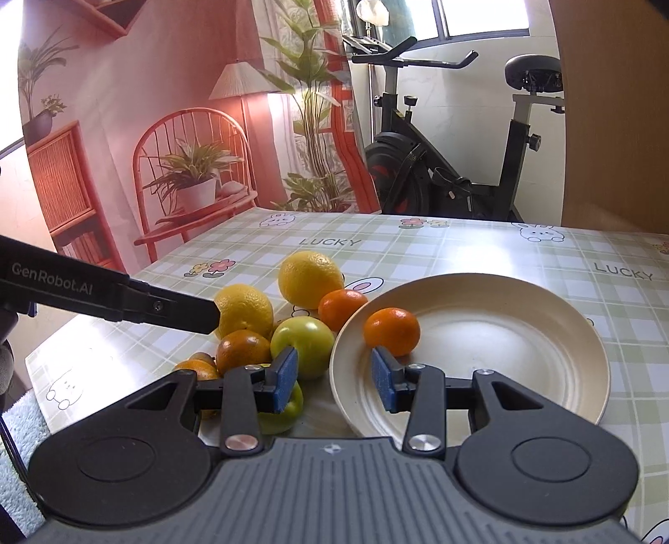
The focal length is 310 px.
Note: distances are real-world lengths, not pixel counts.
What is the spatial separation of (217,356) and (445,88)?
1.441 m

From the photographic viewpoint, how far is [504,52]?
84.3cm

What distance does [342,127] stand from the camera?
1207mm

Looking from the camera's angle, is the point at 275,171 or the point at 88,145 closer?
the point at 88,145

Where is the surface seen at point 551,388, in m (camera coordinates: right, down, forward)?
(0.147, 0.075, 0.162)

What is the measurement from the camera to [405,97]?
41.04 inches

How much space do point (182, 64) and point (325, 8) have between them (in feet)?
2.085

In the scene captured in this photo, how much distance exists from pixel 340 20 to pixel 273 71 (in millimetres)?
417

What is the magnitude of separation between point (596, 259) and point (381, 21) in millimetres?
1663

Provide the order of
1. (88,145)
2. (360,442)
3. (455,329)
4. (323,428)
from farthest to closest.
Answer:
(88,145)
(455,329)
(323,428)
(360,442)

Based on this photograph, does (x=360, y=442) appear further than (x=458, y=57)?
No

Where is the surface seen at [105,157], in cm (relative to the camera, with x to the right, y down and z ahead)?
(-67.1, -35.2, 69.5)

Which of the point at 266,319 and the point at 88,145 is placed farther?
the point at 88,145

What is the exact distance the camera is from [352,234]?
18.64 inches

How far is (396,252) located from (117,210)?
83.9 centimetres

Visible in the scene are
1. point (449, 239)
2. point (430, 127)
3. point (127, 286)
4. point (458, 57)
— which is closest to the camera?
point (127, 286)

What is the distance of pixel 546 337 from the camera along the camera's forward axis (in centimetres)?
20.0

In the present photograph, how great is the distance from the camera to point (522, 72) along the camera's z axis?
57.9 cm

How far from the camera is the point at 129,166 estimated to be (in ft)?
2.466

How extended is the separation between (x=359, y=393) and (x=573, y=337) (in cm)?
16.7

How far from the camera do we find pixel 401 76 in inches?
50.32

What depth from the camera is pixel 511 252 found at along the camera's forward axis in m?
0.344

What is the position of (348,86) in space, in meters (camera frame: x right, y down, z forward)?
(0.067, -0.784, 1.118)
